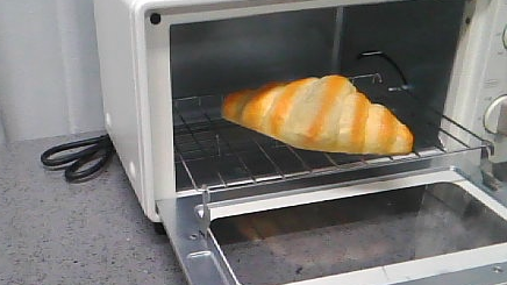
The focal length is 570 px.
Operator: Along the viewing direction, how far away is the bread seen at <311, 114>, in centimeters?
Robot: 43.9 cm
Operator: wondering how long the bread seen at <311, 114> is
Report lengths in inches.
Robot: 5.5 in
